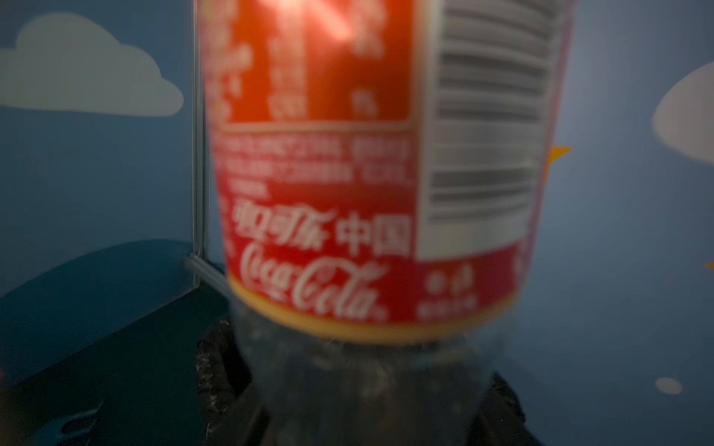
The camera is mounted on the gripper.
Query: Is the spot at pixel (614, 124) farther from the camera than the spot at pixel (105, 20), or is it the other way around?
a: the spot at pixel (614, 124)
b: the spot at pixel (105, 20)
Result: b
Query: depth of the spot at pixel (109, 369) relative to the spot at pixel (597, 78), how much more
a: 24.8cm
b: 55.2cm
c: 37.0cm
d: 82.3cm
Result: a
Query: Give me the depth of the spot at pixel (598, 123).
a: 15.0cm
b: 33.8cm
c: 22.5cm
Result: b
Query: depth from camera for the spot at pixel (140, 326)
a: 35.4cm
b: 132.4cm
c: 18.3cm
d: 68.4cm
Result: d
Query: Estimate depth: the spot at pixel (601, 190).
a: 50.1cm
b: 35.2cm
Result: b
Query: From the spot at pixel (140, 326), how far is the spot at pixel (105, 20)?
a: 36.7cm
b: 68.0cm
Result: b
